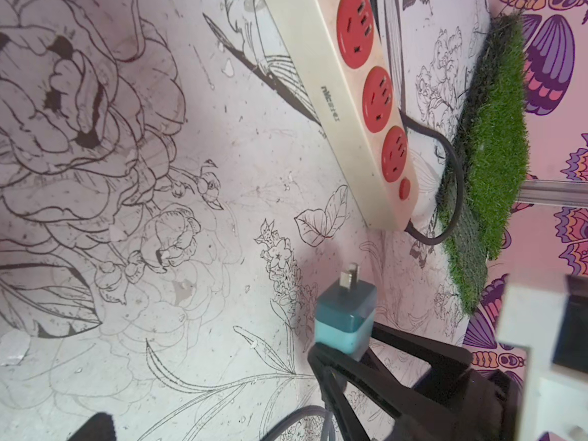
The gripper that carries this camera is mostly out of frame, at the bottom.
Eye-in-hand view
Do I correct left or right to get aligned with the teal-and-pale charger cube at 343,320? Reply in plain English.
To grasp the teal-and-pale charger cube at 343,320, the jaws have to slide right.
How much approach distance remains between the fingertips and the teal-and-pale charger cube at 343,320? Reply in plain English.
Counting only the direction the gripper points, the teal-and-pale charger cube at 343,320 is ahead of the jaw tips by 0.095 metres.
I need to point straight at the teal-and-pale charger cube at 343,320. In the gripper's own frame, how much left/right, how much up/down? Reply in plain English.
To line the gripper up with the teal-and-pale charger cube at 343,320 in its own frame, it should move 0.051 metres to the right and 0.040 metres down.
